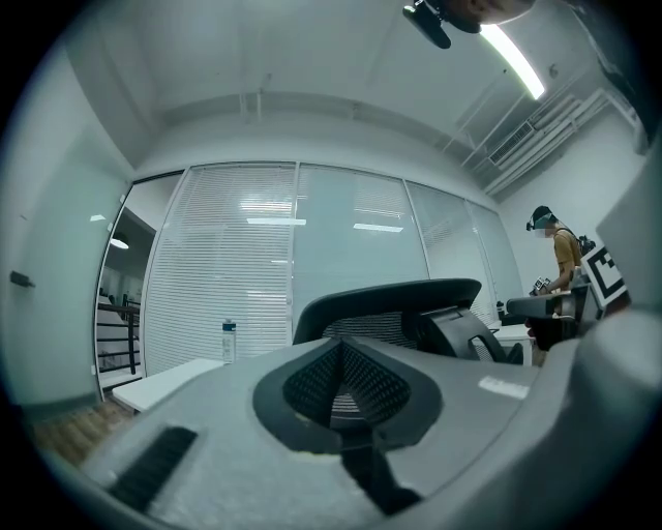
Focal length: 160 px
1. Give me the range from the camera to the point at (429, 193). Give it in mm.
Approx. 1504 millimetres.
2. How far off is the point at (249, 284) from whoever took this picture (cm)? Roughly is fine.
Approx. 88 centimetres.
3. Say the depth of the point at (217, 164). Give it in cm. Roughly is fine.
Approx. 107 centimetres.
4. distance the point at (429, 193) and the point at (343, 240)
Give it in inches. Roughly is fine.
Approx. 49 inches.
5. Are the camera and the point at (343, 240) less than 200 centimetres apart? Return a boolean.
True
